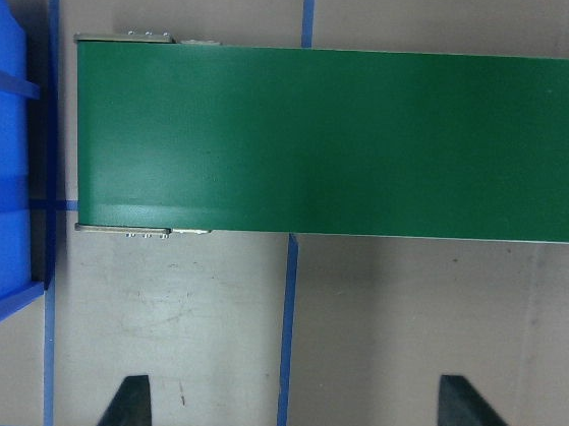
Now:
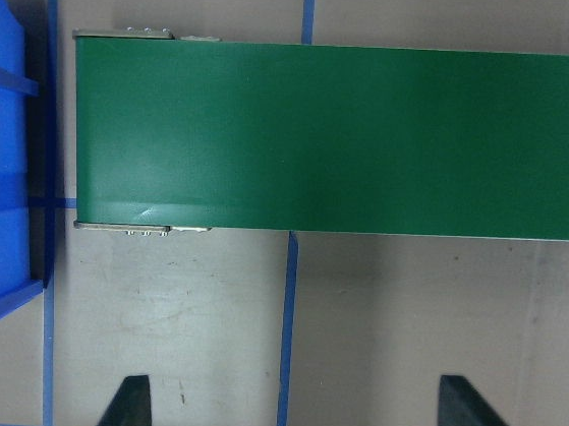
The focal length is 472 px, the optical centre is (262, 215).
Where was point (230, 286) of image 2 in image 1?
[230, 288]
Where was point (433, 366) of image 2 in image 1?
[432, 367]
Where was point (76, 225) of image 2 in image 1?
[78, 227]
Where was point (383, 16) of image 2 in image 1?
[382, 20]
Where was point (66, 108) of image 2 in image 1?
[67, 111]
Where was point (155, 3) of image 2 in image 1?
[156, 7]
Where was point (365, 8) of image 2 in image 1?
[365, 12]
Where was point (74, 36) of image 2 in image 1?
[76, 40]
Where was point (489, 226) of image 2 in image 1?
[487, 228]
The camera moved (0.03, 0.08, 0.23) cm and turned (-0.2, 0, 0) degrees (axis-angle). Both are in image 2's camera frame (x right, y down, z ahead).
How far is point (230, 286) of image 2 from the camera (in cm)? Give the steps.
Match in image 1: (230, 288)
Lens distortion: small
Corrected for the turn = (230, 288) rotated by (0.2, 0, 0) degrees = (230, 286)
Shift in x = 230 - 230 = 0 px, too small to triangulate
Depth: about 46.9 cm
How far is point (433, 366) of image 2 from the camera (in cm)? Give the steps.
Match in image 1: (432, 367)
Lens distortion: small
Corrected for the turn = (432, 367) rotated by (0.2, 0, 0) degrees = (432, 365)
Shift in x = 432 - 433 = -1 px, too small to triangulate
Depth: about 47.7 cm
